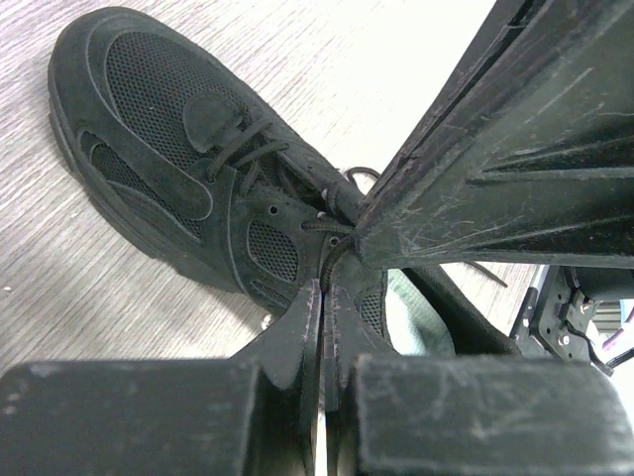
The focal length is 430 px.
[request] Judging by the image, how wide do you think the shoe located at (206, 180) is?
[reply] 9.5 centimeters
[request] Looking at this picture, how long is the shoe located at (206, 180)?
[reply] 18.8 centimeters
